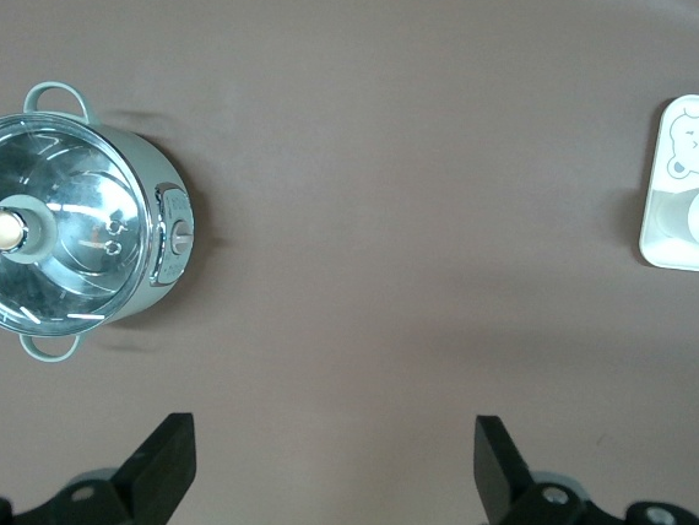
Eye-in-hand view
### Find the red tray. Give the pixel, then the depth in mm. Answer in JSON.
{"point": null, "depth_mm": null}

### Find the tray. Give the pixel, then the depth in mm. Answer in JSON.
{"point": [650, 238], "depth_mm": 605}

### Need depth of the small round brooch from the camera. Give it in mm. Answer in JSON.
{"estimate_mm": null}

